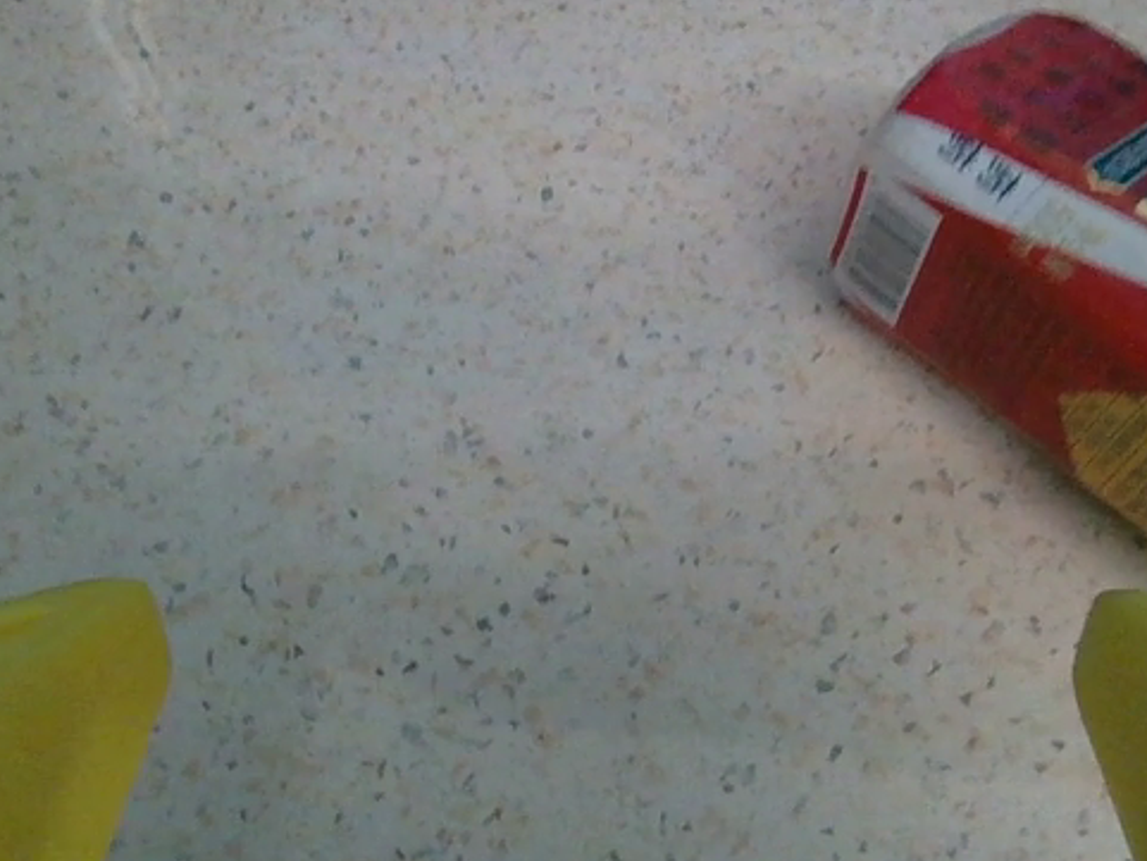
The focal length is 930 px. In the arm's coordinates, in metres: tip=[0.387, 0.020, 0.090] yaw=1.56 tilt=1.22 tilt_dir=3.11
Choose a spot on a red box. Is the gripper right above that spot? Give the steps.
Red box: at (1107, 320)
Spot straight below the gripper: (590, 828)
Gap right in the picture ≈ 0.085 m
Gap up in the picture ≈ 0.066 m
Picture right, in the arm's axes = (cos(yaw), sin(yaw)) = (cos(1.56), sin(1.56)) = (0.011, 1.000)
Picture up, in the arm's axes = (-sin(yaw), cos(yaw)) = (-1.000, 0.011)
Move = gap right · picture right + gap up · picture up = 0.085 · (0.011, 1.000) + 0.066 · (-1.000, 0.011) = (-0.065, 0.086) m
Target = tip + move = (0.387, 0.020) + (-0.065, 0.086) = (0.322, 0.106) m
Length of the move = √((-0.065)² + 0.086²) = 0.108 m
Lined up (within 0.02 m)? 0.108 ≥ 0.02, so no
